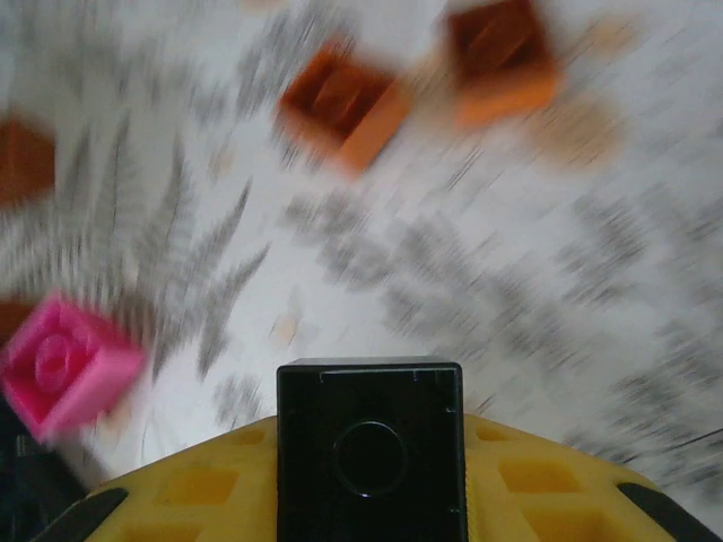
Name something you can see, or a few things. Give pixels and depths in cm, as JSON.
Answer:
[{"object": "black lego", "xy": [372, 453], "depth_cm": 7.3}]

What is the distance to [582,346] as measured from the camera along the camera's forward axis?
0.415 ft

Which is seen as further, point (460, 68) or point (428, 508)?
point (460, 68)

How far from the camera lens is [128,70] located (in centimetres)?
19.9

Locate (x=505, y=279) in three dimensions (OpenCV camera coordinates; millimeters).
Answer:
(44, 3, 136)

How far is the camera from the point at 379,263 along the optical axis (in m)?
0.147

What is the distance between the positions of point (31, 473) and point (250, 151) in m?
0.132

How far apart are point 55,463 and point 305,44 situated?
0.595 feet

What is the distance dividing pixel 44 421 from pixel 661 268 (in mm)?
191

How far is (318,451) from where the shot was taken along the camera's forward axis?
2.88 inches

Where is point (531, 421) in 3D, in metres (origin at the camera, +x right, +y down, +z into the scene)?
(0.047, 0.043, 0.124)

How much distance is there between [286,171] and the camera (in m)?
0.165

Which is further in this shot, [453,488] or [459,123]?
[459,123]

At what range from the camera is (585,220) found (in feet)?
0.445

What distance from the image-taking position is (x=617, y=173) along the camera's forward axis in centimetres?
13.7

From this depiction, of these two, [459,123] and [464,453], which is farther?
[459,123]

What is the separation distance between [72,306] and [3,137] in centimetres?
8.7

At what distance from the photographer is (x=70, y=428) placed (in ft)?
0.468
